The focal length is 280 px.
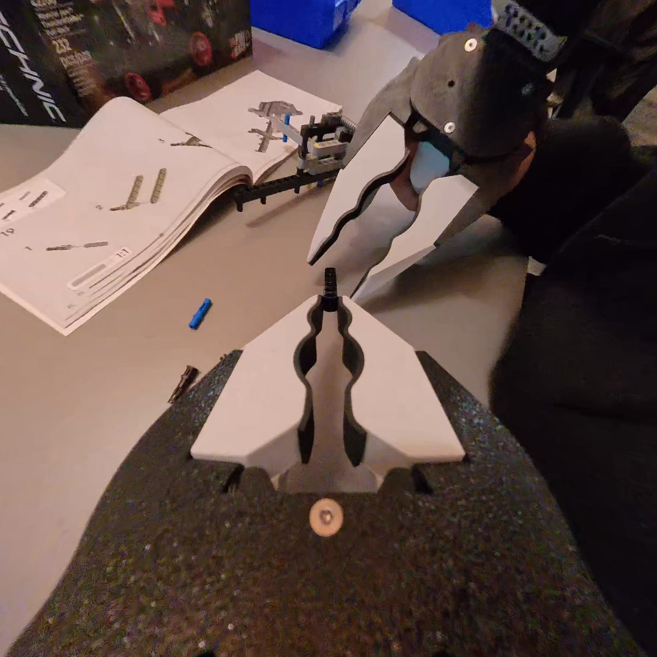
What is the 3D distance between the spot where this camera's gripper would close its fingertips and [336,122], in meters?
0.229

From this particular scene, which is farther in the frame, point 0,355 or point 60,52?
point 60,52

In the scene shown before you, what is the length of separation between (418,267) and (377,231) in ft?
0.172

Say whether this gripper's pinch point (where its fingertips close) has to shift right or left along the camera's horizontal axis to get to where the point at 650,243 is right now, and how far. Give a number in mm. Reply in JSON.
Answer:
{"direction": "right", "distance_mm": 195}

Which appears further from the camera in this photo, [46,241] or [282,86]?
[282,86]

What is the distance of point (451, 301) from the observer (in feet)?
0.781

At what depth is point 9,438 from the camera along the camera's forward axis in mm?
145

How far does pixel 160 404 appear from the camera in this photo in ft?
0.537

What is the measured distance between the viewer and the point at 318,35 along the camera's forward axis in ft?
1.359

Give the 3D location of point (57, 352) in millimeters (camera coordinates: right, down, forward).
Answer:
(-165, 15, 168)

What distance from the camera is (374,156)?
0.570ft

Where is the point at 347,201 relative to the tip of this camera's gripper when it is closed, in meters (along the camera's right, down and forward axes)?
(0.012, -0.069, 0.028)

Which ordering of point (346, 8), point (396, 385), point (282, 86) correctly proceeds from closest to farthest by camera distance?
point (396, 385) < point (282, 86) < point (346, 8)

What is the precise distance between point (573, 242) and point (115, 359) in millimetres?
337

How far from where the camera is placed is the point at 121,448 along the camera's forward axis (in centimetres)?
15.1

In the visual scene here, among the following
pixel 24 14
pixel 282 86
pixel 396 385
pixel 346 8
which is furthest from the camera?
pixel 346 8

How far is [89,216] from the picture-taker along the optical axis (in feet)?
0.701

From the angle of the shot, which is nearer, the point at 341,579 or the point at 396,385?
the point at 341,579

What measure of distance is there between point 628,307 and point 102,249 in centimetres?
35.3

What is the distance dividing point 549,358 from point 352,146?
7.59 inches

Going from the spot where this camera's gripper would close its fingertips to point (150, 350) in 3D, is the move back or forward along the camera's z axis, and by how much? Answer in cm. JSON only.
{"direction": "forward", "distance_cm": 2.5}

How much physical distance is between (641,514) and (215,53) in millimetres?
550

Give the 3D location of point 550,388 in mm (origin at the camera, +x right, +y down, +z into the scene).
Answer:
(144, 39, 179)

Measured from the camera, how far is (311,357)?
4.26 inches

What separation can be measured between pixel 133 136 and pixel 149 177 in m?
0.043

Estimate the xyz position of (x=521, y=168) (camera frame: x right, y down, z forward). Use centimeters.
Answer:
(12.9, -10.7, 18.4)

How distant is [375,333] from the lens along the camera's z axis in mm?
106
